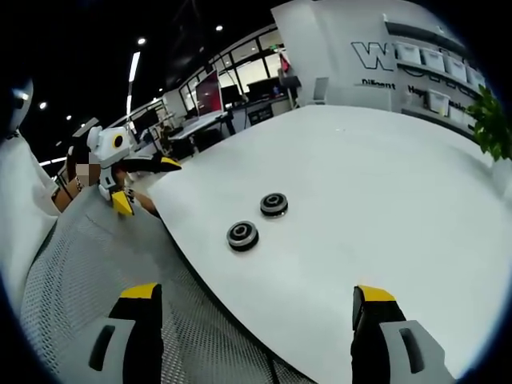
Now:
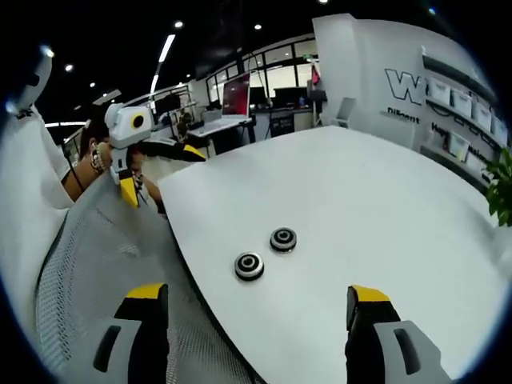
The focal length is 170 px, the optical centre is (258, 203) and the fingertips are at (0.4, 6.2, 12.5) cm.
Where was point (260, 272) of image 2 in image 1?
[253, 239]
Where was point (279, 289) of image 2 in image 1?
[275, 255]
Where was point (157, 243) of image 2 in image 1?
[152, 243]
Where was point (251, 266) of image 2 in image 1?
[244, 233]
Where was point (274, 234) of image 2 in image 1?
[263, 201]
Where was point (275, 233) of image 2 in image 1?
[264, 199]
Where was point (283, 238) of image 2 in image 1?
[273, 201]
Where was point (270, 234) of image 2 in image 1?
[259, 201]
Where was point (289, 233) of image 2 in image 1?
[278, 196]
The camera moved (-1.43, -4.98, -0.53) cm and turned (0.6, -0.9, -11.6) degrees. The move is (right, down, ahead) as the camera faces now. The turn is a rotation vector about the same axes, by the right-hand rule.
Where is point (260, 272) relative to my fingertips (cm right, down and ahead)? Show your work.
Same point in image 1: (253, 239)
Lens distortion: too large to triangulate
Depth by eye: about 22.5 cm
Right of the camera: about 0.3 cm
Down from the camera: about 9.6 cm
Offset = (right, down, depth) - fingertips = (0.3, 9.6, 22.5) - (0.4, 6.2, 12.5) = (-0.1, 3.4, 10.0) cm
Between the fingers? no
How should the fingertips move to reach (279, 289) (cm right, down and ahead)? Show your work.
Same point in image 1: (275, 255)
Lens distortion: too large to triangulate
Depth by eye: about 21.1 cm
Right of the camera: about 3.0 cm
Down from the camera: about 11.7 cm
Offset = (right, down, depth) - fingertips = (3.0, 11.7, 21.1) - (0.4, 6.2, 12.5) = (2.6, 5.5, 8.6) cm
Between the fingers? no
